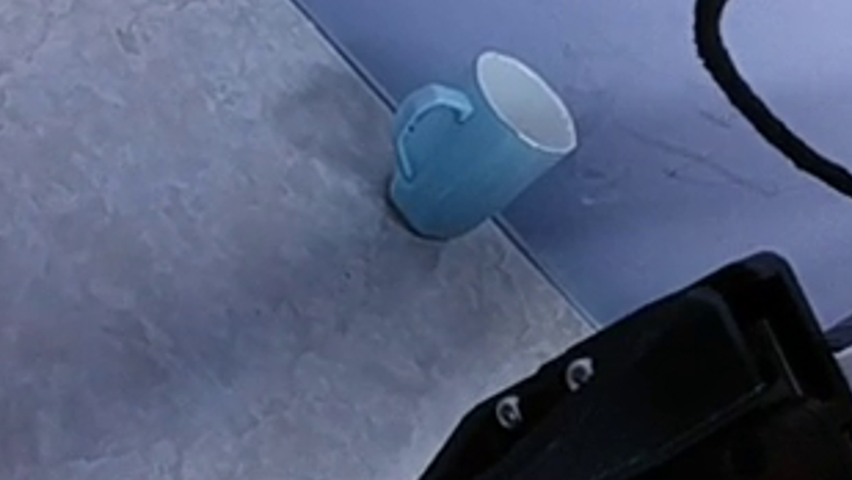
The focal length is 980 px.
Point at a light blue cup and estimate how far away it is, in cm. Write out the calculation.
Location: (478, 142)
Edges: (391, 188), (558, 97)
Apparent size = √((558 - 391)² + (188 - 97)²) = 190 px
True size ≈ 12.4 cm
Distance from the camera = focal length × true size / apparent size = 980 × 12.4 / 190 = 64.0 cm
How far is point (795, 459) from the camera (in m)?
0.16
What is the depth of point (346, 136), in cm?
65.6
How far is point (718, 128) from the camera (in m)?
0.71
